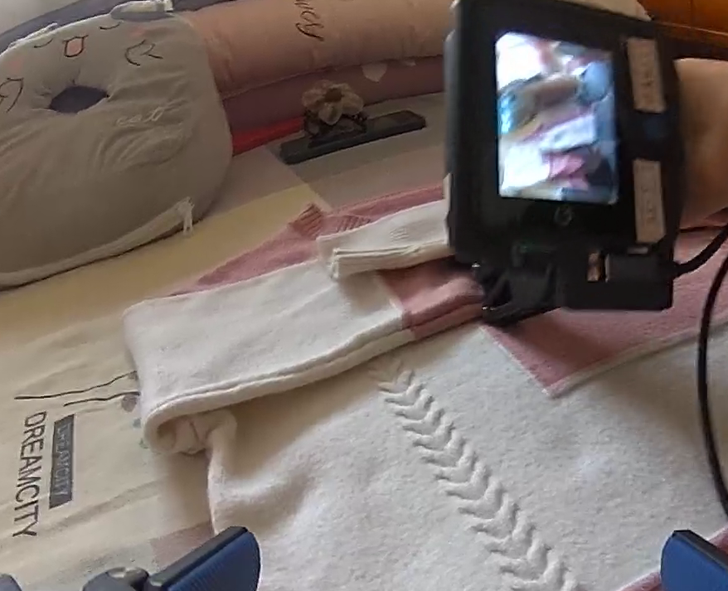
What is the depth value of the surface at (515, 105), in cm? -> The camera is 19.3 cm from the surface at (515, 105).
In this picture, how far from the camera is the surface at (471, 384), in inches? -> About 10.7 in from the camera.
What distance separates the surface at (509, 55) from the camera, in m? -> Approximately 0.194 m.
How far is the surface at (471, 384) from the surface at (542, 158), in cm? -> Best guess: 11.6 cm.
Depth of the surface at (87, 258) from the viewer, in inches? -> Around 20.1 in.
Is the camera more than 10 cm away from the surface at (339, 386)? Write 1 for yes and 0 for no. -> 1
